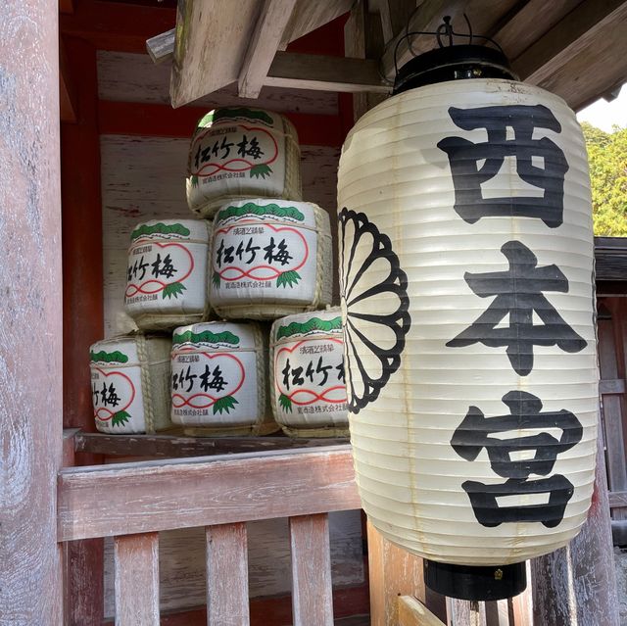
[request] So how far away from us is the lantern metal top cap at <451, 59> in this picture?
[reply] 1.49m
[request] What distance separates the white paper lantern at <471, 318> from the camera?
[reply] 1.39m
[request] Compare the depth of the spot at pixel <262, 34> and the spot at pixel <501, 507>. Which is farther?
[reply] The spot at pixel <262, 34>
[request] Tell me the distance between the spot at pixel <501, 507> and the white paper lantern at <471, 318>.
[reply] 0.31m
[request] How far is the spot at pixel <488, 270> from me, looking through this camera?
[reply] 1.39m
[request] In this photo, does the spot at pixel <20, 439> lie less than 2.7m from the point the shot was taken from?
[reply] Yep
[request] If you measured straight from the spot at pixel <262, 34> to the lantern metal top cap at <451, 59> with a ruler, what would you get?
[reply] 0.68m
